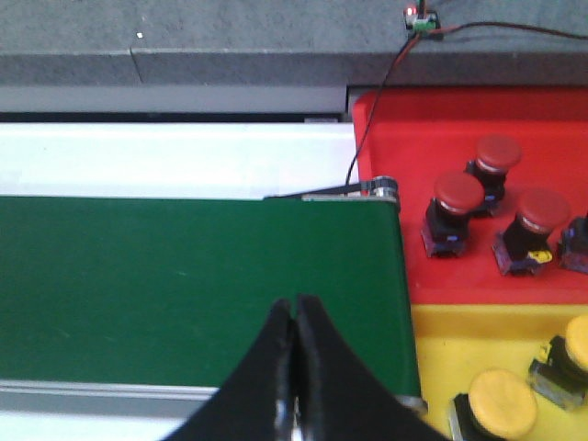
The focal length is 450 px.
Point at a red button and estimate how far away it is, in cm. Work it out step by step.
Position in the image: (457, 188)
Edge pixels: (439, 176), (479, 204)
Apparent size = sqrt((479 - 439)^2 + (204 - 176)^2) = 49 px
Actual size: about 3.8 cm
Distance from the camera = focal length * actual size / apparent size = 450 * 3.8 / 49 = 34.9 cm
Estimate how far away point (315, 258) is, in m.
0.334
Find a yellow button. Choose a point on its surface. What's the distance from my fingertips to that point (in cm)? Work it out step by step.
Where the fingertips would meet: at (302, 334), depth: about 11.7 cm
Yellow button: at (503, 403), depth: about 26.2 cm
Forward = object depth - fingertip depth = 26.2 - 11.7 = 14.5 cm
Right of the fingertips: about 11.9 cm
Down from the fingertips: about 7.9 cm
Distance = sqrt(forward^2 + right^2 + down^2) = sqrt(14.5^2 + 11.9^2 + 7.9^2) = 20.4 cm
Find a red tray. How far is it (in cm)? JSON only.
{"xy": [425, 130], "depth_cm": 51.1}
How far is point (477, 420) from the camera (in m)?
0.265
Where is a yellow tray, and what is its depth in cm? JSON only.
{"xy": [464, 340], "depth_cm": 36.2}
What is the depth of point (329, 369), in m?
0.079
